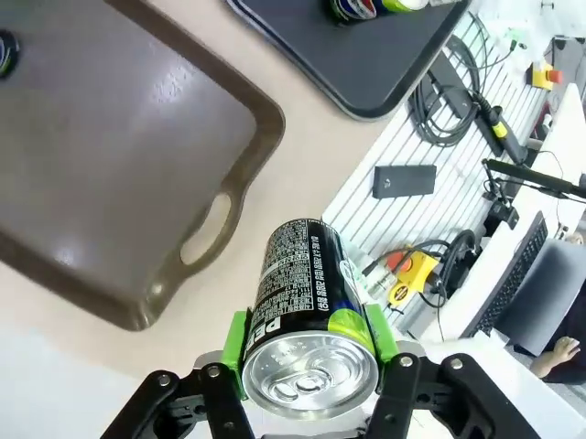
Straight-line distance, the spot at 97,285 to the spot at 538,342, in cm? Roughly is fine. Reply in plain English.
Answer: Estimated: 115 cm.
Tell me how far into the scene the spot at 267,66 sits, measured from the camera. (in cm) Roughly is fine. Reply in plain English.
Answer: 31 cm.
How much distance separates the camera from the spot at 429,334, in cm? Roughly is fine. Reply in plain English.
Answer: The camera is 83 cm from the spot at 429,334.
